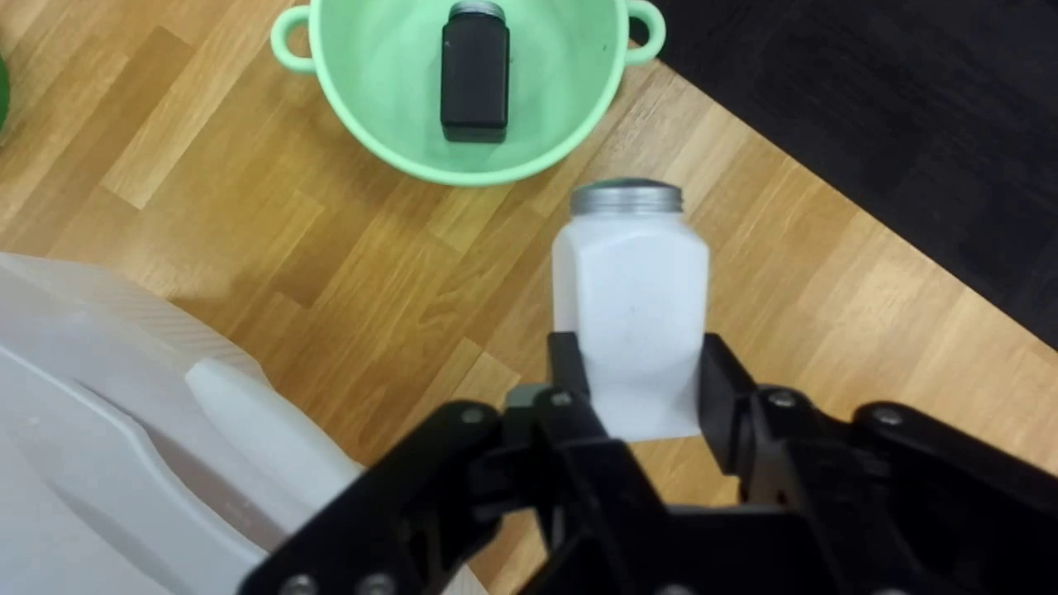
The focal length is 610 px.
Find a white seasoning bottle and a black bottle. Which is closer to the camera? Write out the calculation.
White seasoning bottle: at (630, 254), depth ~ 15.7 cm
Black bottle: at (475, 38), depth ~ 31.4 cm
Compare the depths: 15.7 < 31.4
Closer: white seasoning bottle
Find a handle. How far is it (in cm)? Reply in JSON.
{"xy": [648, 54], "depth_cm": 31.2}
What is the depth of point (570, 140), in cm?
30.1
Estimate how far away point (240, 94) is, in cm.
34.6
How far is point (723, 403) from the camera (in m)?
0.142
